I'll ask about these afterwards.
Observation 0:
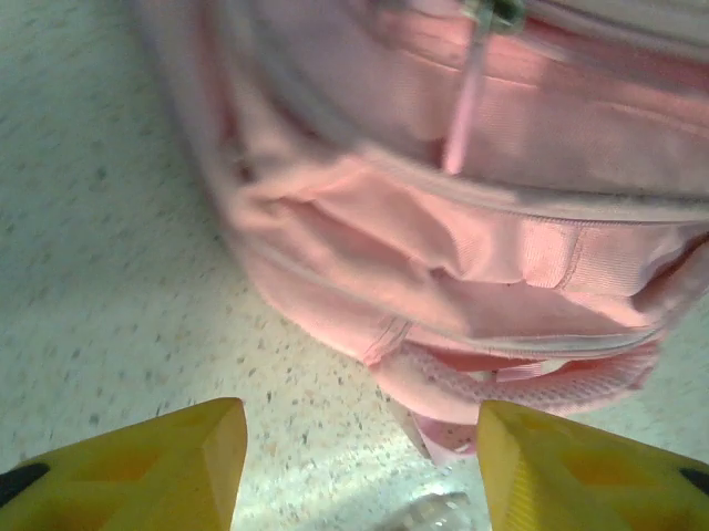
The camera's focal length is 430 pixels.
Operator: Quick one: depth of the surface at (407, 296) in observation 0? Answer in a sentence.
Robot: The distance from the camera to the surface at (407, 296) in observation 0 comes out to 14.2cm.
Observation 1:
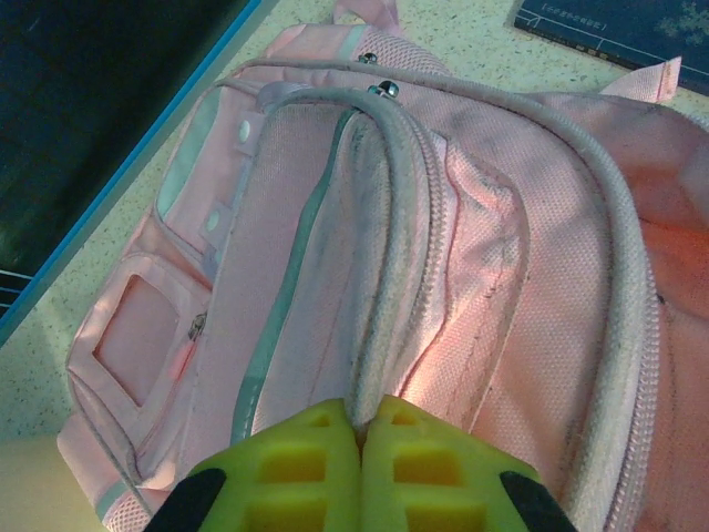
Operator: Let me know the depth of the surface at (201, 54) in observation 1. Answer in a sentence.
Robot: The distance between the lens and the surface at (201, 54) in observation 1 is 42.9cm.
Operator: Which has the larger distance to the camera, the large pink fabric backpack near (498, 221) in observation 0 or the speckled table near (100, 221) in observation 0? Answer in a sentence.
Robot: As for the large pink fabric backpack near (498, 221) in observation 0 and the speckled table near (100, 221) in observation 0, the farther away is the speckled table.
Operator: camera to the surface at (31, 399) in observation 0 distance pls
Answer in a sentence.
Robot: The distance between the lens and the surface at (31, 399) in observation 0 is 17.4cm.
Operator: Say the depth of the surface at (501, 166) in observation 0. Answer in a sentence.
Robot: From where the picture was taken, the surface at (501, 166) in observation 0 is about 11.9cm away.
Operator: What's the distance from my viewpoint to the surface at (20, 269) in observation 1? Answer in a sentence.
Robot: The depth at the surface at (20, 269) in observation 1 is 42.4cm.
